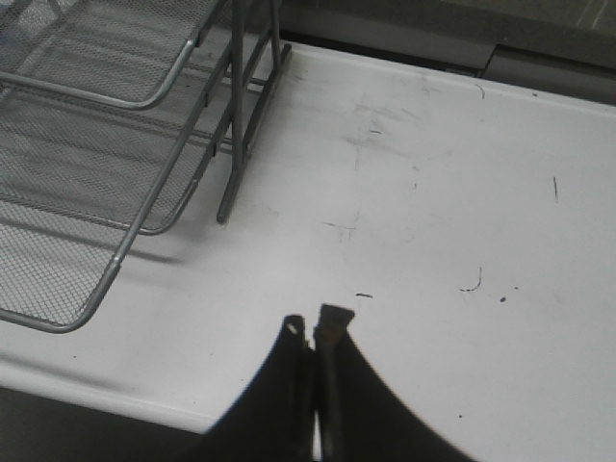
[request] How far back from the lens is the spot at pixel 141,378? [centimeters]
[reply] 37.2 centimeters.
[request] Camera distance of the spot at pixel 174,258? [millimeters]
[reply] 436 millimeters.
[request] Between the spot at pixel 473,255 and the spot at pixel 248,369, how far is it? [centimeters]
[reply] 24.0 centimeters.
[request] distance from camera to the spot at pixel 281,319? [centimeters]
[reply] 41.2 centimeters.
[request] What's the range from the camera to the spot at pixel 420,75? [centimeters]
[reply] 61.4 centimeters.
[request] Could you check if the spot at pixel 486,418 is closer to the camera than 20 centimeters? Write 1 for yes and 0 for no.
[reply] 0
